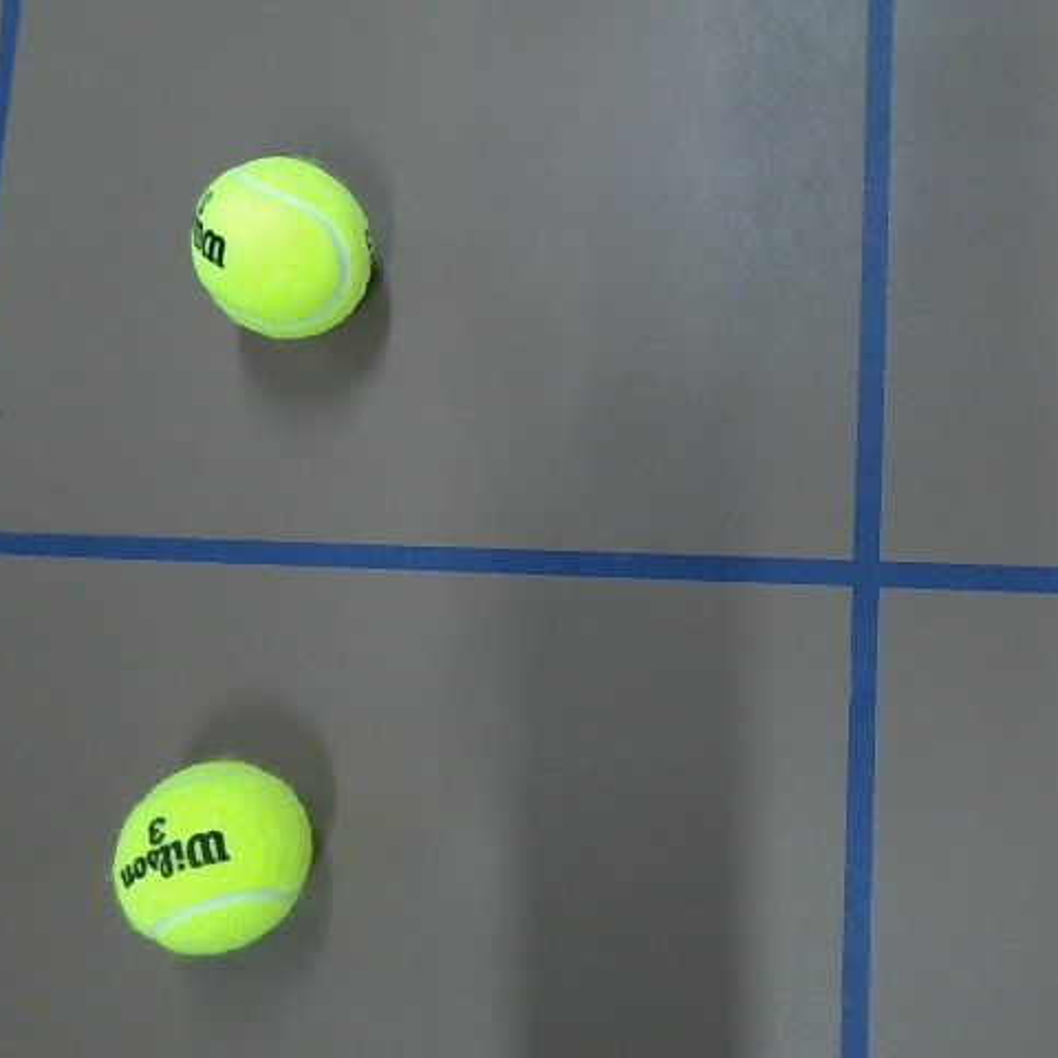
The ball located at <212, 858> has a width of 2.6 in.
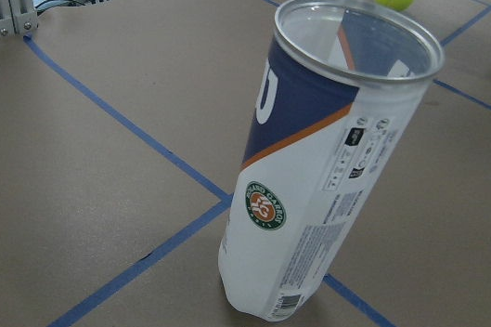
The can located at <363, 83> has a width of 2.7 in.
